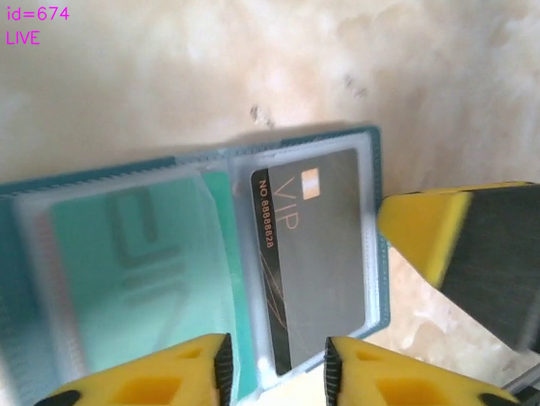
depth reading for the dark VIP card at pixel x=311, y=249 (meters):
0.15
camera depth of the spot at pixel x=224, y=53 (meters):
0.13
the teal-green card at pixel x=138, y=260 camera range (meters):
0.11
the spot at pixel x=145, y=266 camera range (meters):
0.12
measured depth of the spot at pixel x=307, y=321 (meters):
0.16
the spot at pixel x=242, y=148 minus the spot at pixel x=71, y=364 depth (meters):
0.03
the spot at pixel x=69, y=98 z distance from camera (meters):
0.11
